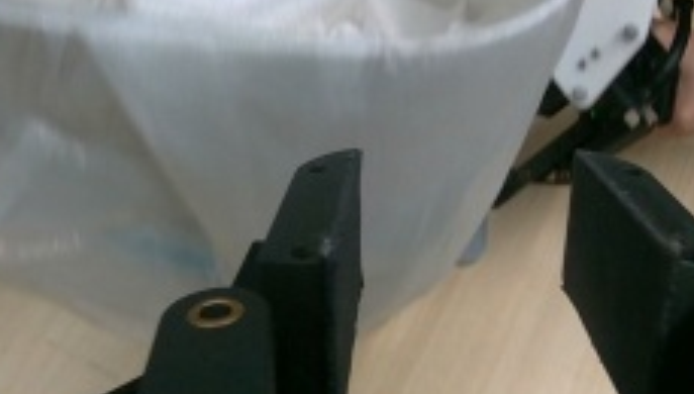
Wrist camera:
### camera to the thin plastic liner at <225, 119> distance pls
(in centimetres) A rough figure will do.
The depth is 15 cm.

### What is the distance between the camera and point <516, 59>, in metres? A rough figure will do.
Point <516, 59> sits about 0.16 m away.

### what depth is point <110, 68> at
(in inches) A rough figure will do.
Point <110, 68> sits about 6 in away.

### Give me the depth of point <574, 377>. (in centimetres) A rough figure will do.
Maybe 36 cm.

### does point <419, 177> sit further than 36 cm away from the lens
No

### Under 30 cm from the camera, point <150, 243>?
Yes

